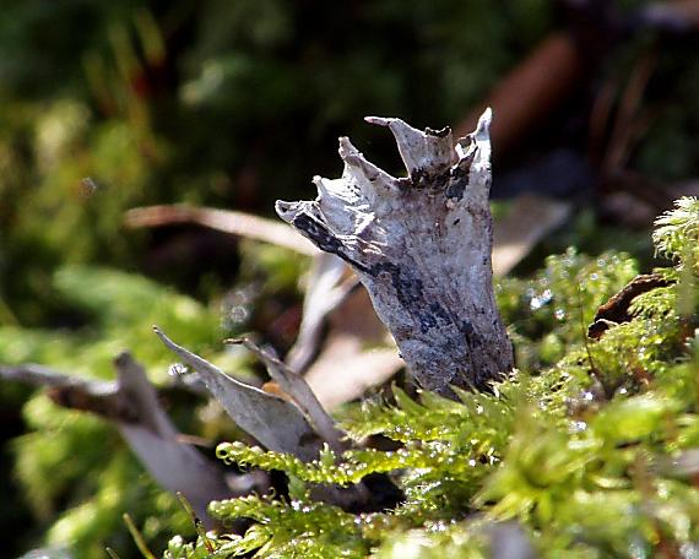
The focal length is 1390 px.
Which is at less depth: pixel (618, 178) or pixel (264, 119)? pixel (618, 178)
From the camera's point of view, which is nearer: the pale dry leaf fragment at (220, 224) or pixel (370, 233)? pixel (370, 233)
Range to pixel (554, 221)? ~5.2 inches
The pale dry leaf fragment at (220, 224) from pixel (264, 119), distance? ~1.0 inches
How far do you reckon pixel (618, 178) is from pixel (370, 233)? ~2.4 inches
